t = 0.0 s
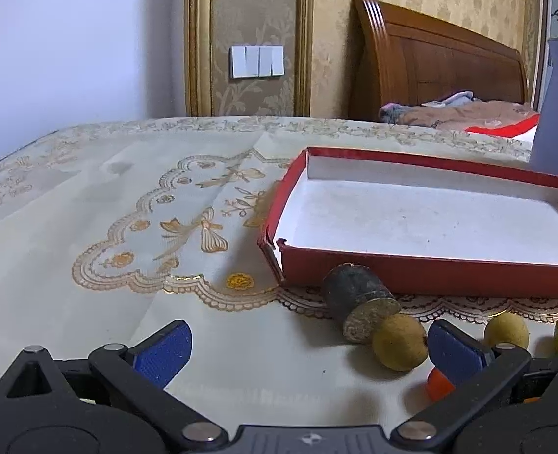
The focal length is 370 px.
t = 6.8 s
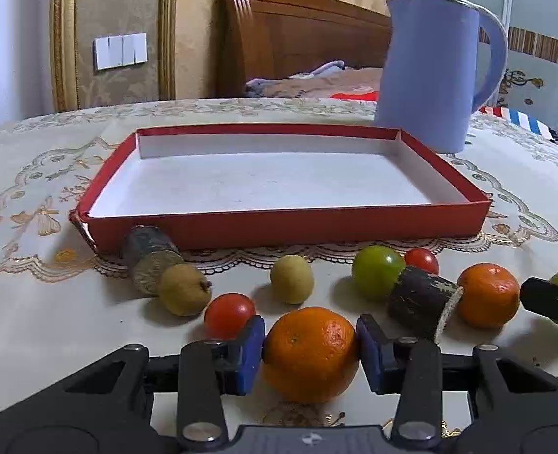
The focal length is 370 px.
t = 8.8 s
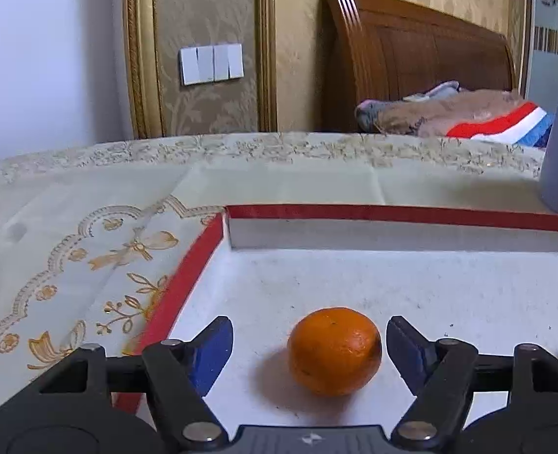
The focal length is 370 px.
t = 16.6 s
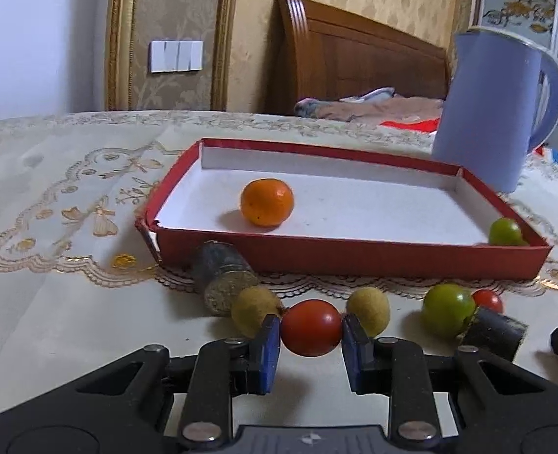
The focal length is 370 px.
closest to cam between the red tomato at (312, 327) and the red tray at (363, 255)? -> the red tomato
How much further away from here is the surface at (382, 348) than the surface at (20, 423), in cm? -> 5.0 cm
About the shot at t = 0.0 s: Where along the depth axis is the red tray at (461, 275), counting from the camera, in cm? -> 20.4 cm
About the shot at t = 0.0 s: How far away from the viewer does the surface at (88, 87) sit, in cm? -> 79.7 cm
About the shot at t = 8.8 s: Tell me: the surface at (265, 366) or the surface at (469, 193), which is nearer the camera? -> the surface at (265, 366)
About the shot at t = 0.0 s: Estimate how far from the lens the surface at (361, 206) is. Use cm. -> 33.4 cm
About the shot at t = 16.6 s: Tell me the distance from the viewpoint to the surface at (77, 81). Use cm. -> 84.3 cm
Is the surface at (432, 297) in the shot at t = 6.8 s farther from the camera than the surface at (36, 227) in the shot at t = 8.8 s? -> no
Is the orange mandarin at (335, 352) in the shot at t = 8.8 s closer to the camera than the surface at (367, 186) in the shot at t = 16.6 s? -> yes
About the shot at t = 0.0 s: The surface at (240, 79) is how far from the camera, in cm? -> 96.8 cm
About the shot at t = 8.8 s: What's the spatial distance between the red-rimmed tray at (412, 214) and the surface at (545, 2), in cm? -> 372.8 cm
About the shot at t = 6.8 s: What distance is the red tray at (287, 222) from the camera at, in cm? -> 24.7 cm
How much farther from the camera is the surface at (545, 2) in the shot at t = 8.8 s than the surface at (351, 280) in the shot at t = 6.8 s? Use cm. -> 202.3 cm
